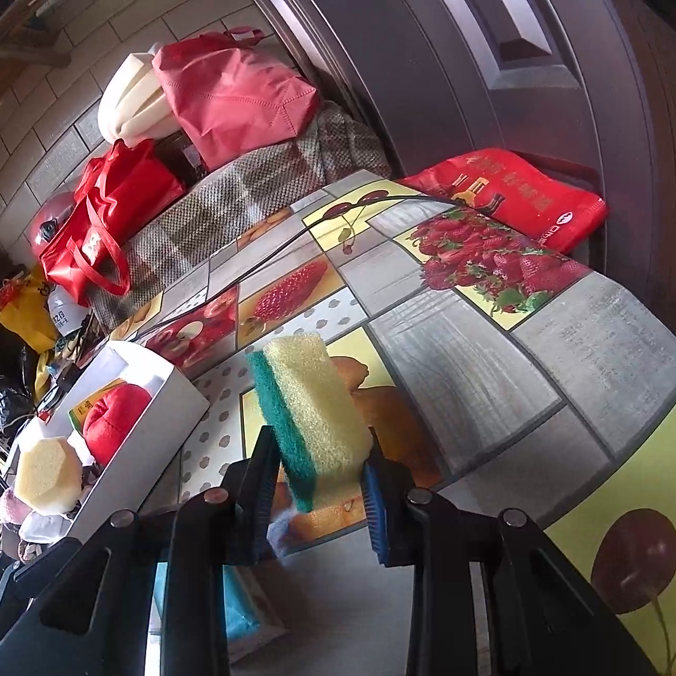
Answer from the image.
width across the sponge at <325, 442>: 2.8 cm
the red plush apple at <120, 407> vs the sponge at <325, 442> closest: the sponge
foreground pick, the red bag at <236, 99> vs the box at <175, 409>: the box
